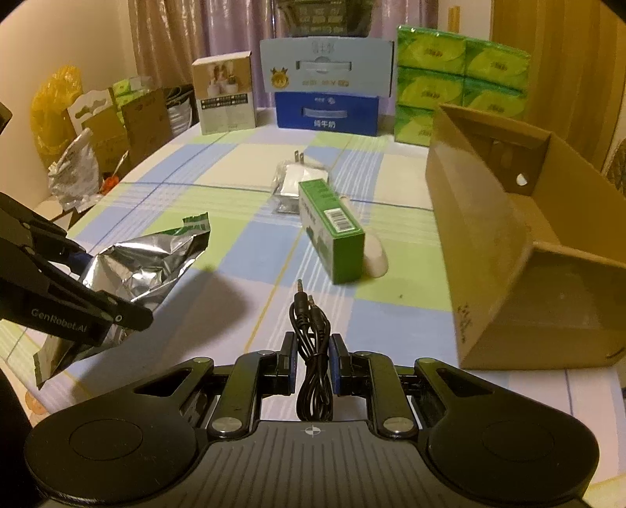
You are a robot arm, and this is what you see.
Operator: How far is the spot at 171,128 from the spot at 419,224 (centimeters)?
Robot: 127.3 cm
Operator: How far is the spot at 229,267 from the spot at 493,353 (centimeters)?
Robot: 25.7 cm
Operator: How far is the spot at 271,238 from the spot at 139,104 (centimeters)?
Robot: 108.6 cm
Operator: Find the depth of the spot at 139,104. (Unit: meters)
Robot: 0.902 m
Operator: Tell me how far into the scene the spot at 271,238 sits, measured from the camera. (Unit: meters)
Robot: 0.327 m
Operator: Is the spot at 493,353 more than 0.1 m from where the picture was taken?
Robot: yep
